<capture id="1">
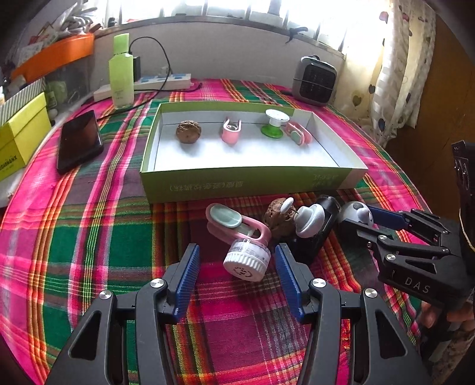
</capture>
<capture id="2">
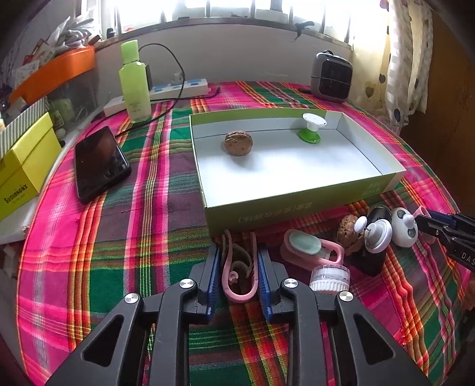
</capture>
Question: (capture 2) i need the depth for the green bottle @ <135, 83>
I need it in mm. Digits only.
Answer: 220

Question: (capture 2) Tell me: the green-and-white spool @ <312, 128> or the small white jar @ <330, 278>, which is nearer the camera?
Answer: small white jar

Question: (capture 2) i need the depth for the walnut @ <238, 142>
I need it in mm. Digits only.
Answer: 184

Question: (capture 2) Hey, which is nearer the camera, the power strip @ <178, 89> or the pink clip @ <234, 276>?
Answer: pink clip

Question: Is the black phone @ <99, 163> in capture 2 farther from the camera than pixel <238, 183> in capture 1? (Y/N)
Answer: Y

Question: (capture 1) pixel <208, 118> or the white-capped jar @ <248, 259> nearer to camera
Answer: white-capped jar @ <248, 259>

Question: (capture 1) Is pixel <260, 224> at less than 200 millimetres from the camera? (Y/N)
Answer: Y

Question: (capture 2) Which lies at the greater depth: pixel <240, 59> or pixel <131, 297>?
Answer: pixel <240, 59>

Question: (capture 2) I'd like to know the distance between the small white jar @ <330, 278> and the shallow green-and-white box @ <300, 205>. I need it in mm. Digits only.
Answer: 59

